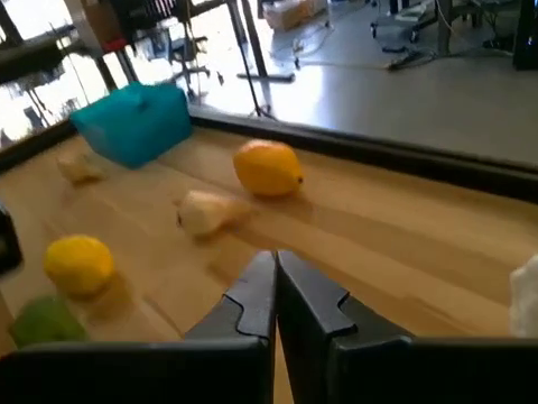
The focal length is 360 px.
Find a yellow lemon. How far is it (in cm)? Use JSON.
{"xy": [267, 167], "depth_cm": 32.9}
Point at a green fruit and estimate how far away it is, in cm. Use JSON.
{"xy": [45, 321], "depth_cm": 24.8}
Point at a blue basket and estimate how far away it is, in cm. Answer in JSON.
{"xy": [132, 124], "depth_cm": 45.2}
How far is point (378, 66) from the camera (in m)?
2.974
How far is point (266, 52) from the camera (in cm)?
415.0
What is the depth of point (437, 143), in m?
1.907
